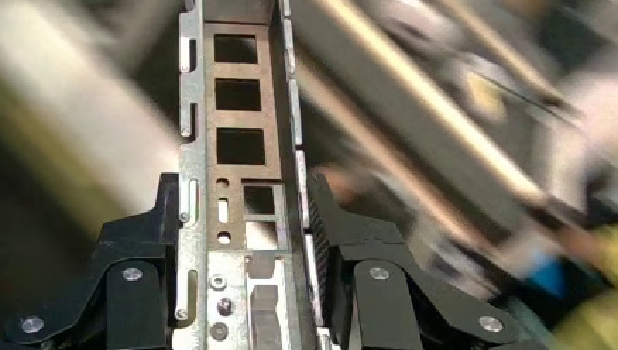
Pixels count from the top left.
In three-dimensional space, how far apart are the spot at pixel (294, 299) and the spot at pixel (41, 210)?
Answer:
About 0.276 m.
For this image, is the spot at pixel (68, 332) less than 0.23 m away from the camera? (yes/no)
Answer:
Yes.
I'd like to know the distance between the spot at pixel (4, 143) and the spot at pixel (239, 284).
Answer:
About 0.294 m.
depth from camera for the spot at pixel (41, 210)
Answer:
About 0.373 m.
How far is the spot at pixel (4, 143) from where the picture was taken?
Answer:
About 0.378 m.
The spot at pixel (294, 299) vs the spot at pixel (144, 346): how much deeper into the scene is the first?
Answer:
About 0.053 m.
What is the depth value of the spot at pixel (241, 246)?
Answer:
About 0.160 m.
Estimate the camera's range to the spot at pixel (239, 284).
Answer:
About 0.153 m.
